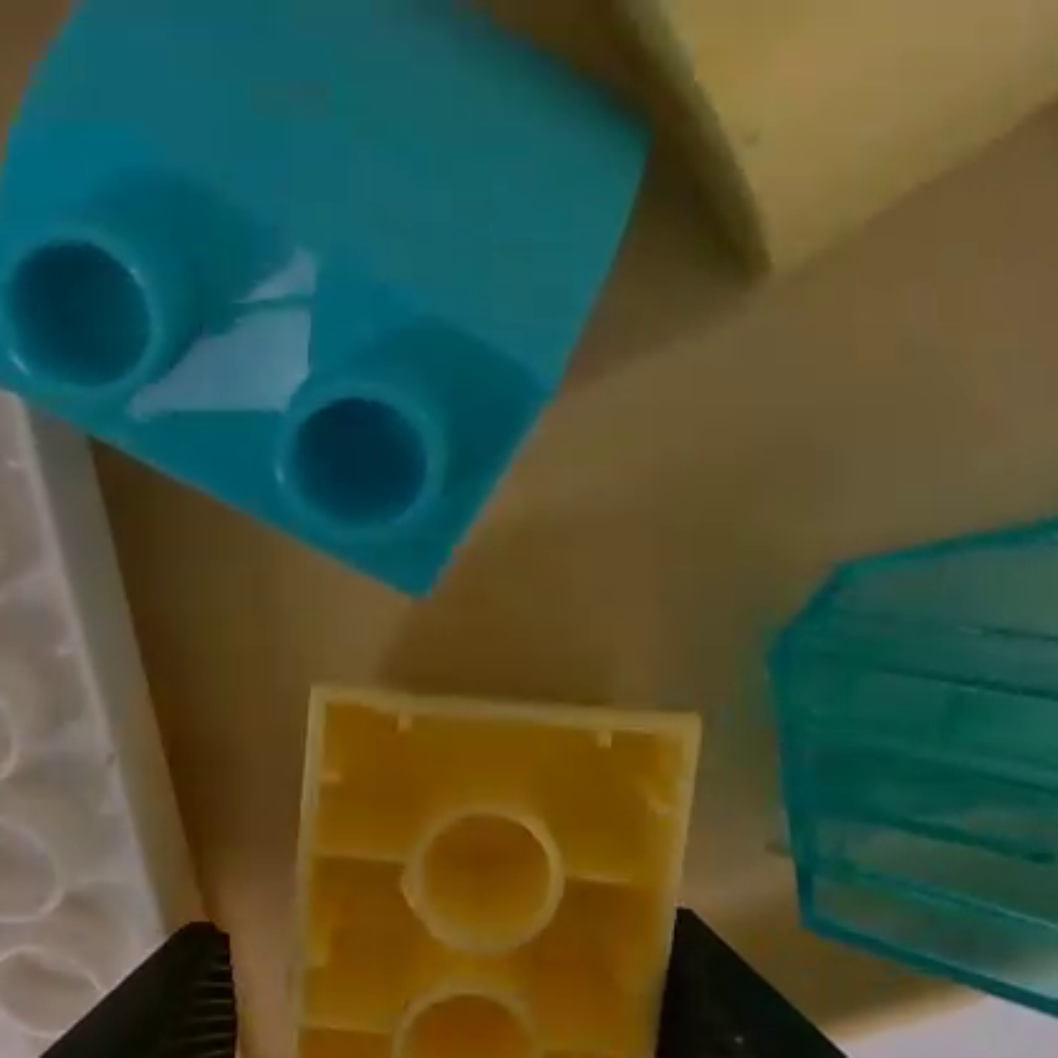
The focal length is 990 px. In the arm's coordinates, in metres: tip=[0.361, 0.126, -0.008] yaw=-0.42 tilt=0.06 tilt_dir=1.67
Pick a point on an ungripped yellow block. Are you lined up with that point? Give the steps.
Ungripped yellow block: pixel (473, 973)
Spot straight below the gripper: (438, 973)
Offset right in the image: about 0.004 m
Offset up in the image: about 0.011 m
Image right, in the arm's axes = (cos(yaw), sin(yaw)) = (cos(-0.42), sin(-0.42)) = (0.913, -0.408)
Image up, in the arm's axes = (-sin(yaw), cos(yaw)) = (0.408, 0.913)
Move = offset right * image right + offset up * image up = 0.004 * (0.913, -0.408) + 0.011 * (0.408, 0.913) = (0.008, 0.008) m
Target = tip + move = (0.361, 0.126) + (0.008, 0.008) = (0.369, 0.134) m
Distance to move = sqrt(0.008^2 + 0.008^2) = 0.011 m
Lined up (within 0.02 m)? 0.011 < 0.02, so yes
